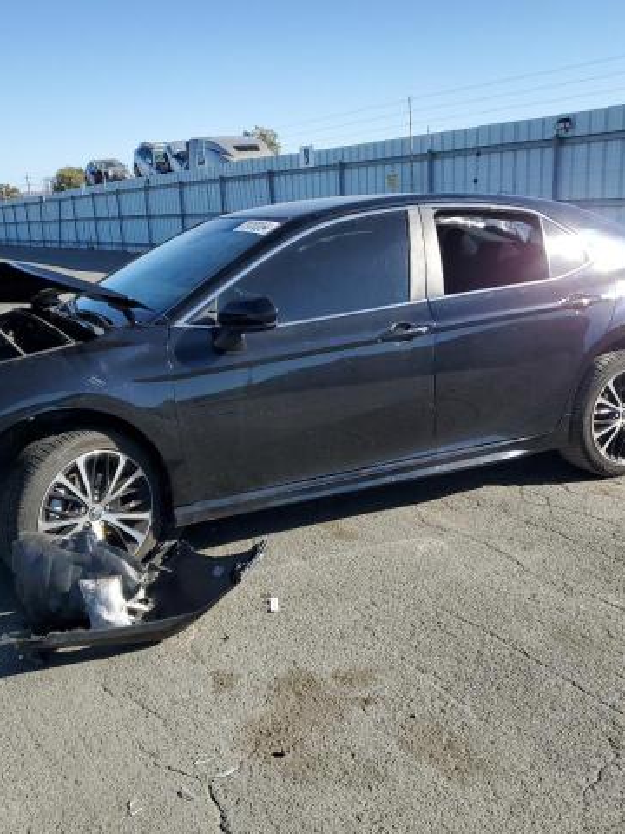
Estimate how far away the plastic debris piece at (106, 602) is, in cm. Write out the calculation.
Edges: (100, 577), (113, 628)
Real size ≈ 21.6 cm
Size in pixels = √((113 - 100)² + (628 - 577)²) = 53 px
Focal length ≈ 840 px
Distance = focal length · real size / size in pixels = 840 · 21.6 / 53 = 342.3 cm
